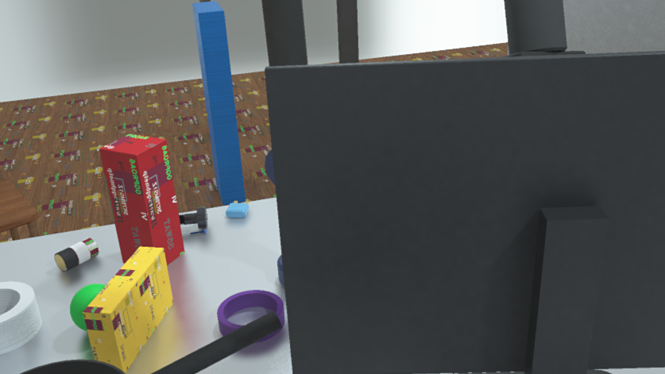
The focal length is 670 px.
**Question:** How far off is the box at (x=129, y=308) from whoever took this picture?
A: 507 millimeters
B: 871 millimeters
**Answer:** B: 871 millimeters

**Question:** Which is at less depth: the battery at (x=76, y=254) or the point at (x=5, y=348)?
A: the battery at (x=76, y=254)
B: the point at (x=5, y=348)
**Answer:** B: the point at (x=5, y=348)

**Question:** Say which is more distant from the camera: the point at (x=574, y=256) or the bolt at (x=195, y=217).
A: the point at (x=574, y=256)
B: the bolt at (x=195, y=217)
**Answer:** B: the bolt at (x=195, y=217)

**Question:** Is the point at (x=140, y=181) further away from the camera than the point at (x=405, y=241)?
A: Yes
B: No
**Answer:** A: Yes

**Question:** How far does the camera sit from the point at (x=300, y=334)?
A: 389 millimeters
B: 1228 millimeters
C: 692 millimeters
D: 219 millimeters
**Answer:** C: 692 millimeters

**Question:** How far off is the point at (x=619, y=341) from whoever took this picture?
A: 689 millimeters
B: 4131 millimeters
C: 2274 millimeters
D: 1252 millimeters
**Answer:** A: 689 millimeters

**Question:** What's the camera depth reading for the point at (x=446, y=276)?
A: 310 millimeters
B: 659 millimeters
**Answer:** B: 659 millimeters

